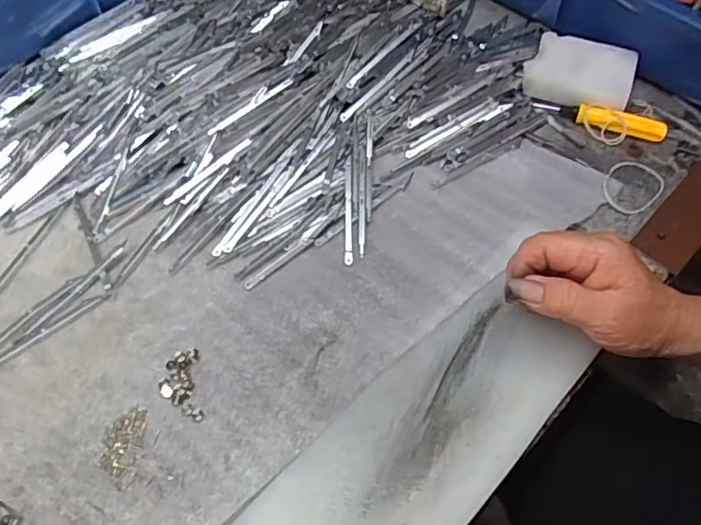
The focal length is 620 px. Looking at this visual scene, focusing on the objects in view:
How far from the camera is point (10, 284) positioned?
42.9cm

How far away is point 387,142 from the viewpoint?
1.556 ft

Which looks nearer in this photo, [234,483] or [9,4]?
[234,483]

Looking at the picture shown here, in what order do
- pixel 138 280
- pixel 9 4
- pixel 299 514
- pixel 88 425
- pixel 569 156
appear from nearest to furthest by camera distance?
pixel 299 514, pixel 88 425, pixel 138 280, pixel 569 156, pixel 9 4

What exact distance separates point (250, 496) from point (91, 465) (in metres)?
0.096

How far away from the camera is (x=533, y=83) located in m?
0.492

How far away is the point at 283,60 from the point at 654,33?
28.7 centimetres

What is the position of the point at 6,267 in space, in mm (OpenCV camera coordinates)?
(-238, 4, 436)

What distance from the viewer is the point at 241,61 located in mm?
481

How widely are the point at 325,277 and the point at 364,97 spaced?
0.152 m

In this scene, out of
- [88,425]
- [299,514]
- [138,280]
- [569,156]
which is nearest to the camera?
[299,514]

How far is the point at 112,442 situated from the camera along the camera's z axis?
0.369 meters

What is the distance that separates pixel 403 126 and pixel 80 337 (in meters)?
0.273

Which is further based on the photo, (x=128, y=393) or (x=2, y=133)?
(x=2, y=133)

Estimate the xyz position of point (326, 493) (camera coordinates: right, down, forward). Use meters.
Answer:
(-0.013, 0.128, 0.343)

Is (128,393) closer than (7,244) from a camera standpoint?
Yes

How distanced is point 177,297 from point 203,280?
0.066 feet

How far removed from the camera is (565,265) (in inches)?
13.48

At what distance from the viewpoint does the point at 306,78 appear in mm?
486

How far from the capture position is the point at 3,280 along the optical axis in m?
0.430

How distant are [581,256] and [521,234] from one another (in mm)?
96

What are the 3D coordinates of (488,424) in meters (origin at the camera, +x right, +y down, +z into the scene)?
(0.081, 0.094, 0.359)

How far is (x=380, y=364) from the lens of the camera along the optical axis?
1.248ft
